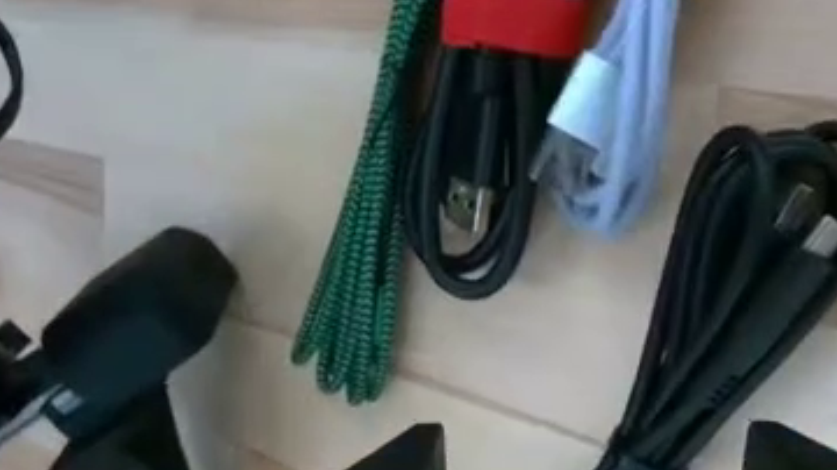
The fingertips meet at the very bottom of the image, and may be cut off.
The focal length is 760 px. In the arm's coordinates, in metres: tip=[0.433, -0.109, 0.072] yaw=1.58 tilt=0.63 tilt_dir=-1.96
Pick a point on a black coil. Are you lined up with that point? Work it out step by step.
Black coil: at (680, 403)
Where the gripper would land if lowered straight down: (729, 395)
Offset right in the image ≈ -0.011 m
Offset up in the image ≈ -0.003 m
Image right, in the arm's axes = (cos(yaw), sin(yaw)) = (cos(1.58), sin(1.58)) = (-0.009, 1.000)
Image up, in the arm's axes = (-sin(yaw), cos(yaw)) = (-1.000, -0.009)
Move = offset right × image right + offset up × image up = -0.011 × (-0.009, 1.000) + (-0.003) × (-1.000, -0.009) = (0.003, -0.011) m
Target = tip + move = (0.433, -0.109) + (0.003, -0.011) = (0.436, -0.120) m
Length of the move = √(0.003² + (-0.011)²) = 0.011 m
Lined up (within 0.02 m)? 0.011 < 0.02, so yes
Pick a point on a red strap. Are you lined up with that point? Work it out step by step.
Red strap: at (517, 10)
Where the gripper would land if lowered straight down: (729, 395)
Offset right in the image ≈ -0.042 m
Offset up in the image ≈ 0.078 m
Image right, in the arm's axes = (cos(yaw), sin(yaw)) = (cos(1.58), sin(1.58)) = (-0.009, 1.000)
Image up, in the arm's axes = (-sin(yaw), cos(yaw)) = (-1.000, -0.009)
Move = offset right × image right + offset up × image up = -0.042 × (-0.009, 1.000) + 0.078 × (-1.000, -0.009) = (-0.078, -0.043) m
Target = tip + move = (0.433, -0.109) + (-0.078, -0.043) = (0.355, -0.152) m
Length of the move = √((-0.078)² + (-0.043)²) = 0.089 m
Lined up (within 0.02 m)? 0.089 ≥ 0.02, so no
